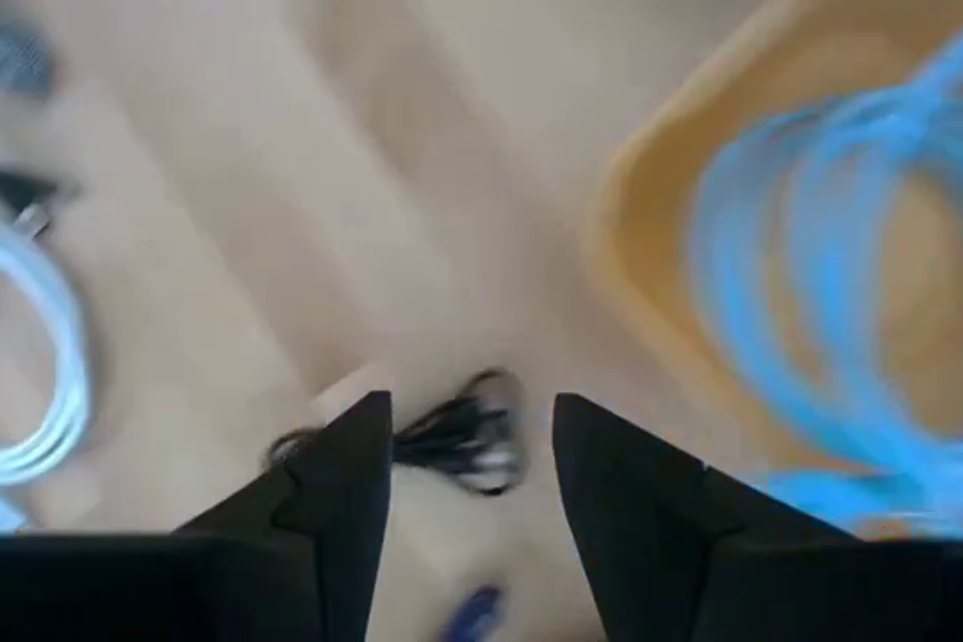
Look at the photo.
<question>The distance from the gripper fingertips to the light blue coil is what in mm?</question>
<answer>214</answer>
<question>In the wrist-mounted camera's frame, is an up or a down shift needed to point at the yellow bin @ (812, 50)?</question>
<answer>up</answer>
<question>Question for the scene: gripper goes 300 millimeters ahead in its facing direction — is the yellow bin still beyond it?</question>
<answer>No</answer>
